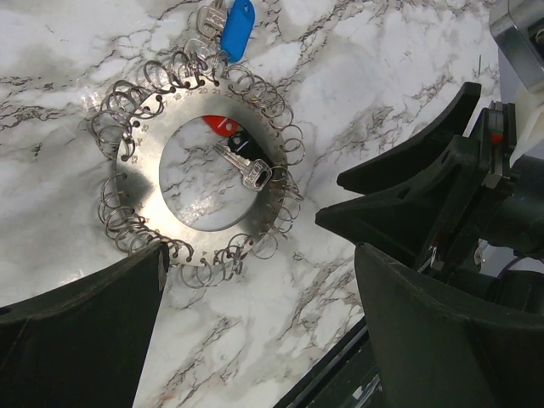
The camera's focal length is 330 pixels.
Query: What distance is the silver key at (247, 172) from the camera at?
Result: About 10.5in
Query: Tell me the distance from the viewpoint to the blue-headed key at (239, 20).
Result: About 9.6in
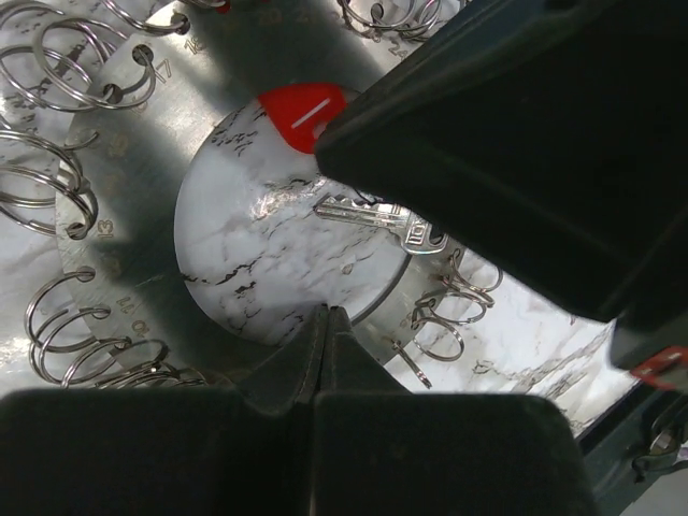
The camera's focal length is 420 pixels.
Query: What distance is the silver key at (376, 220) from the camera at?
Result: About 5.9in
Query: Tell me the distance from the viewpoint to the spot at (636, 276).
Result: About 2.6in
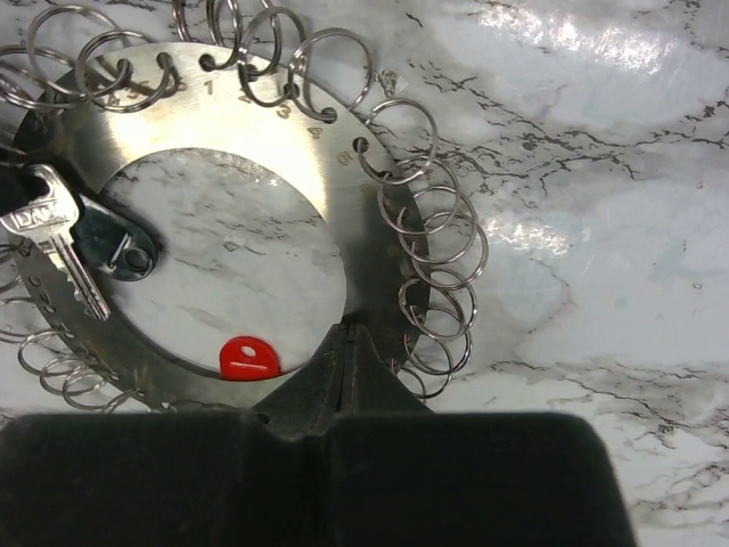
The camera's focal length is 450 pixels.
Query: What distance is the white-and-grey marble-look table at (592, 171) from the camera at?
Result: About 4.9in
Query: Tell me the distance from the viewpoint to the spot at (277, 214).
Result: About 5.4in
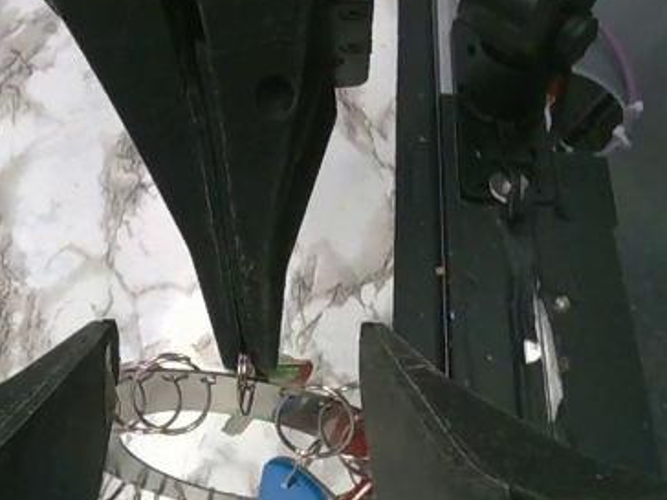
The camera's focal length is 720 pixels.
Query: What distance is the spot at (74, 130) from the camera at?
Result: About 21.6in
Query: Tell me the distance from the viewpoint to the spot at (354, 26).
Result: About 6.8in
